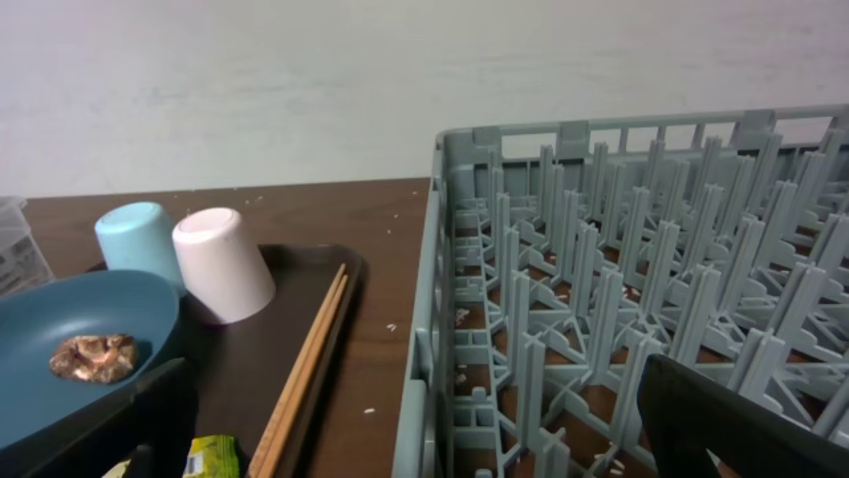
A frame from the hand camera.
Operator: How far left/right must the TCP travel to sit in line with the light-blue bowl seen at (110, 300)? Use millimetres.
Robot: Left: 269 millimetres
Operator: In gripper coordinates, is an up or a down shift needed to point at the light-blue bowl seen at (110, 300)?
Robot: Down
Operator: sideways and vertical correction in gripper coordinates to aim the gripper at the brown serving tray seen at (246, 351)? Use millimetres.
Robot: Left: 141 millimetres and down: 155 millimetres
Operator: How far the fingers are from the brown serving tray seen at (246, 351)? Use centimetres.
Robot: 29.1 centimetres
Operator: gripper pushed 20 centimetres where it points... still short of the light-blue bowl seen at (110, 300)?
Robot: Yep
